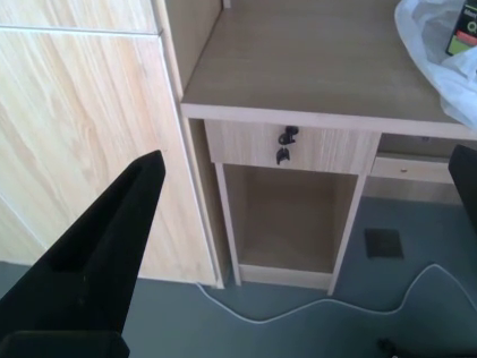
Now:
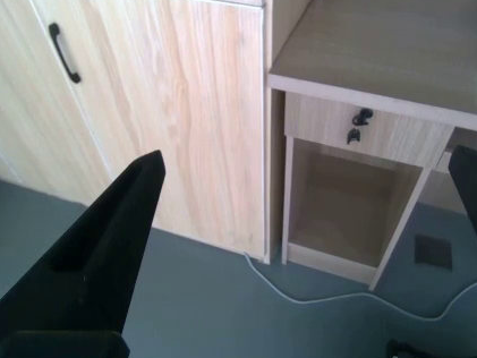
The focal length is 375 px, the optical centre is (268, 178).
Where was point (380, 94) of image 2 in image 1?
[302, 111]
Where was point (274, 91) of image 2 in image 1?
[192, 120]
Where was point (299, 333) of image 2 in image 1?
[264, 355]
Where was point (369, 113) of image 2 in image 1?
[295, 130]
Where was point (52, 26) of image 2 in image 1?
out of view
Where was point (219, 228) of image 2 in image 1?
[162, 263]
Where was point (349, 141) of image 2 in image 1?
[279, 160]
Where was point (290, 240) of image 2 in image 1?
[240, 262]
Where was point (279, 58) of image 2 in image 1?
[190, 84]
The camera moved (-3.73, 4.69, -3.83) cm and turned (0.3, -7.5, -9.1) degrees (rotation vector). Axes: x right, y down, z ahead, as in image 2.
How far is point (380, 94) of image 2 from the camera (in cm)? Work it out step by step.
In image 1: (302, 111)
Lens distortion: small
With the camera's turn undone = (302, 111) rotated by (-0.3, 7.5, 9.1) degrees = (362, 122)
Disparity in y = 122 - 94 = 28 px
Pixels from centre = 122 - 178 = -56 px
Depth = (focal length * move down - pixels from centre * move ahead) / disparity = (375 * 4.69 - (-56) * (-3.83)) / 28 = (1758.75 - 214.48) / 28 = 1544.27 / 28 = 55.2 cm
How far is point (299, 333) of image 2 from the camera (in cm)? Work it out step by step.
In image 1: (264, 355)
Lens distortion: small
With the camera's turn undone = (264, 355) rotated by (-0.3, 7.5, 9.1) degrees = (285, 359)
Disparity in y = 359 - 333 = 26 px
Pixels from centre = 359 - 178 = 181 px
Depth = (focal length * move down - pixels from centre * move ahead) / disparity = (375 * 4.69 - 181 * (-3.83)) / 26 = (1758.75 - (-693.23)) / 26 = 2451.98 / 26 = 94.3 cm
